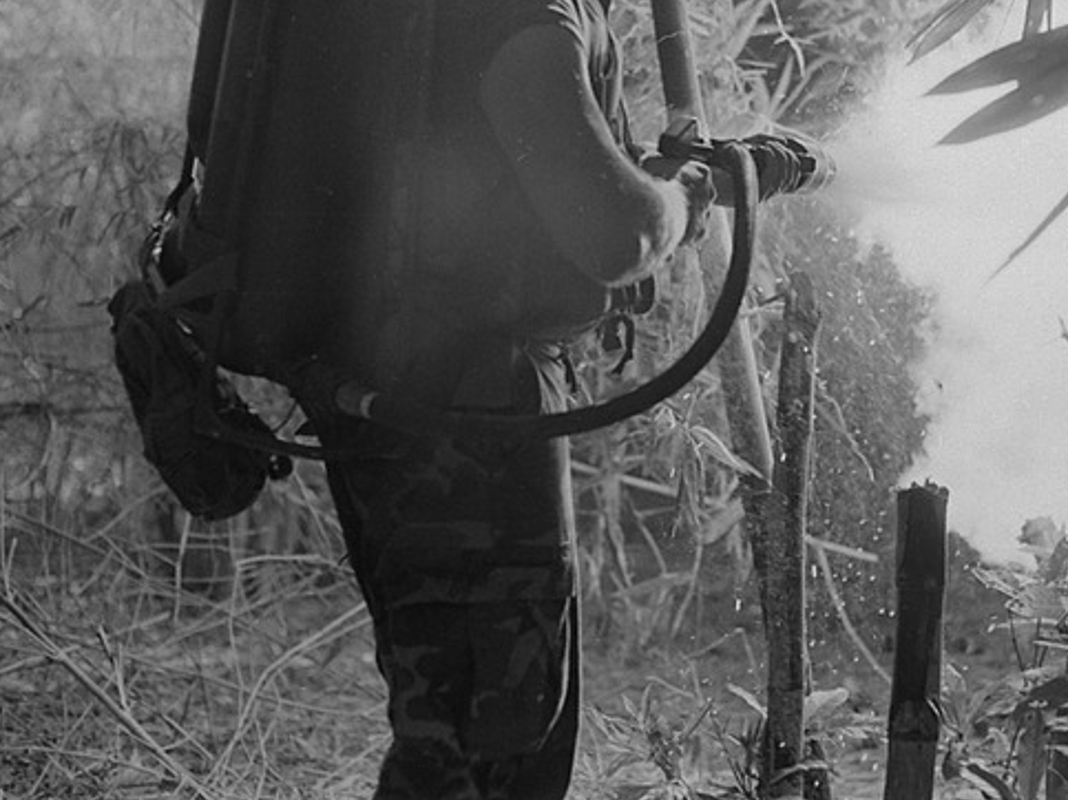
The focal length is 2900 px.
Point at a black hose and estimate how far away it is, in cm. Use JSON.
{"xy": [611, 407], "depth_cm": 334.1}
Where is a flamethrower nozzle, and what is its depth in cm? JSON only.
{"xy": [768, 160], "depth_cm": 348.0}
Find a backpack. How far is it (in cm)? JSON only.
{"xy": [321, 208], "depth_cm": 334.6}
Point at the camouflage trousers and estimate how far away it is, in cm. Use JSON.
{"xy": [467, 635], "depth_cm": 340.1}
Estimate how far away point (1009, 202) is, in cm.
372.2
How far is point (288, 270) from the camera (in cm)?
334.1
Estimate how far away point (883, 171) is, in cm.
380.1
